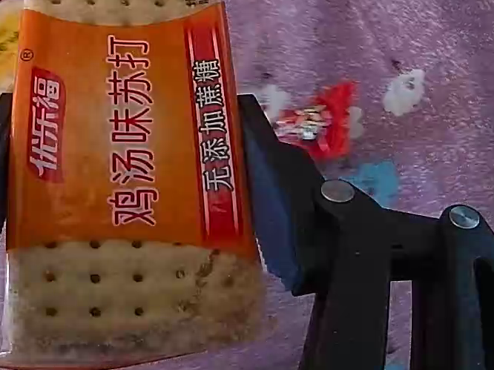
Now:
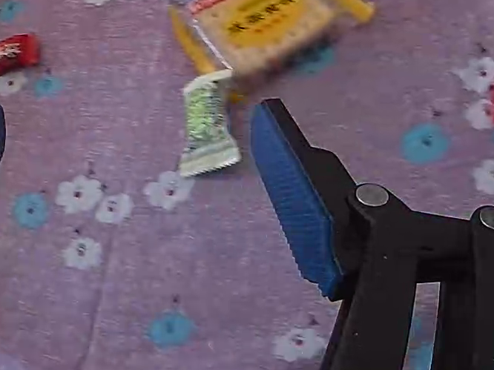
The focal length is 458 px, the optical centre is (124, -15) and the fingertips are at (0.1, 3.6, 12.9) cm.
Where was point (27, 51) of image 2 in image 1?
out of view
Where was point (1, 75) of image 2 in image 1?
out of view
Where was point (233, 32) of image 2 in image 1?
out of view
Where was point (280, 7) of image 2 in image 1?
[7, 46]
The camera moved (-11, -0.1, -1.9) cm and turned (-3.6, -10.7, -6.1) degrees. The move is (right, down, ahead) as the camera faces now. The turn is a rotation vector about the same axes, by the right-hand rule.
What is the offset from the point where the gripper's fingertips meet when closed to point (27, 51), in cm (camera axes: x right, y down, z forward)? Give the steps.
Match in image 1: out of view, so can't triangulate
Depth ≈ 31.6 cm
Right of the camera ≈ -6.9 cm
Down from the camera ≈ 4.6 cm
From the fingertips = (right, down, depth) − fingertips = (-6.9, 4.6, 31.6) − (0.1, 3.6, 12.9) = (-7.0, 1.0, 18.7) cm
Is that point where the fingertips would close? no
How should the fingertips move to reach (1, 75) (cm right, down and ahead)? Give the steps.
Match in image 1: out of view, so can't triangulate
Depth ≈ 32.0 cm
Right of the camera ≈ -9.0 cm
Down from the camera ≈ 6.5 cm
From the fingertips = (right, down, depth) − fingertips = (-9.0, 6.5, 32.0) − (0.1, 3.6, 12.9) = (-9.1, 2.9, 19.1) cm
Is that point where the fingertips would close? no
